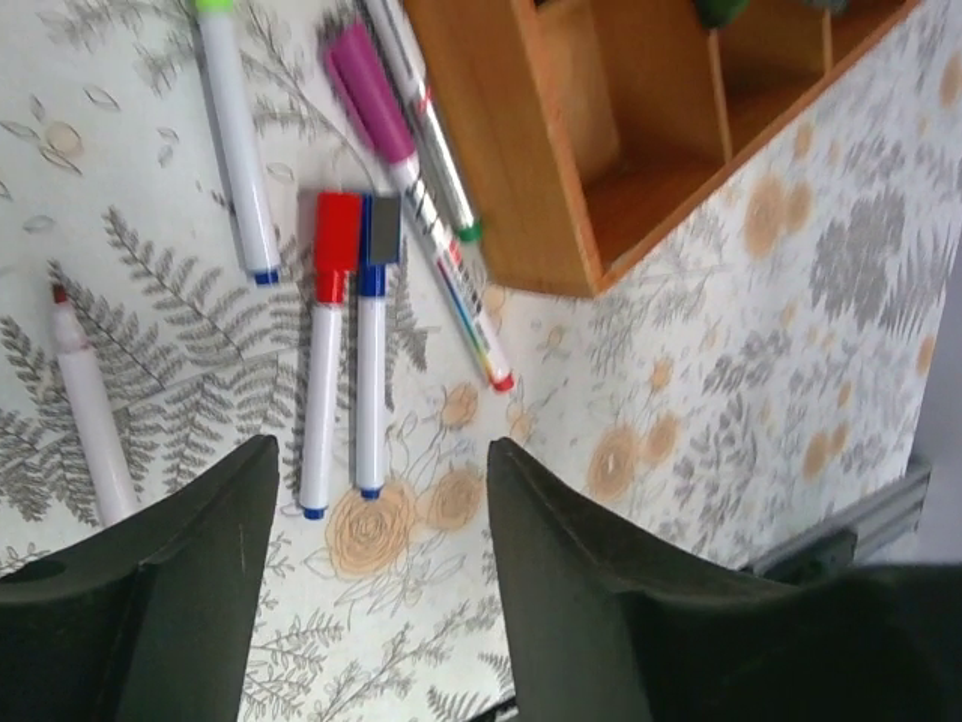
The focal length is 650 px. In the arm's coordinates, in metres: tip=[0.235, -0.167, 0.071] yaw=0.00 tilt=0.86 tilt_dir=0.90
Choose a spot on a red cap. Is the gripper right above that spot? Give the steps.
Red cap: at (338, 233)
Spot straight below the gripper: (258, 388)
Offset right in the picture ≈ 0.023 m
Offset up in the picture ≈ 0.047 m
Picture right, in the arm's axes = (cos(yaw), sin(yaw)) = (cos(0.00), sin(0.00)) = (1.000, 0.000)
Picture up, in the arm's axes = (-sin(yaw), cos(yaw)) = (0.000, 1.000)
Move = offset right × picture right + offset up × picture up = 0.023 × (1.000, 0.000) + 0.047 × (0.000, 1.000) = (0.023, 0.047) m
Goal = tip + move = (0.235, -0.167) + (0.023, 0.047) = (0.258, -0.120) m
Distance to move = √(0.023² + 0.047²) = 0.052 m
Lined up (within 0.02 m)? 0.052 ≥ 0.02, so no
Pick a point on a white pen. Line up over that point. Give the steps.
White pen: at (77, 360)
Spot straight below the gripper: (258, 388)
Offset right in the picture ≈ -0.051 m
Offset up in the picture ≈ 0.016 m
Picture right, in the arm's axes = (cos(yaw), sin(yaw)) = (cos(0.00), sin(0.00)) = (1.000, 0.000)
Picture up, in the arm's axes = (-sin(yaw), cos(yaw)) = (0.000, 1.000)
Move = offset right × picture right + offset up × picture up = -0.051 × (1.000, 0.000) + 0.016 × (0.000, 1.000) = (-0.051, 0.016) m
Goal = tip + move = (0.235, -0.167) + (-0.051, 0.016) = (0.184, -0.151) m
Distance to move = √((-0.051)² + 0.016²) = 0.053 m
Lined up before the move (within 0.02 m)? 0.053 ≥ 0.02, so no
